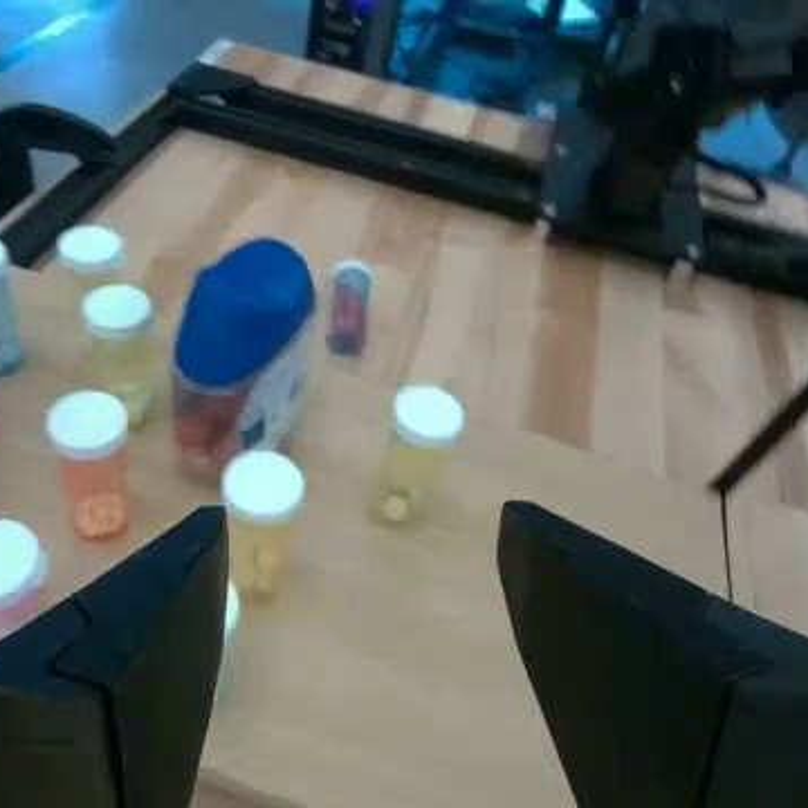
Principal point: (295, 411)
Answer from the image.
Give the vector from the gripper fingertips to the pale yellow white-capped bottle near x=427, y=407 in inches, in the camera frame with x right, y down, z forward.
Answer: (1.5, -0.8, 6.3)
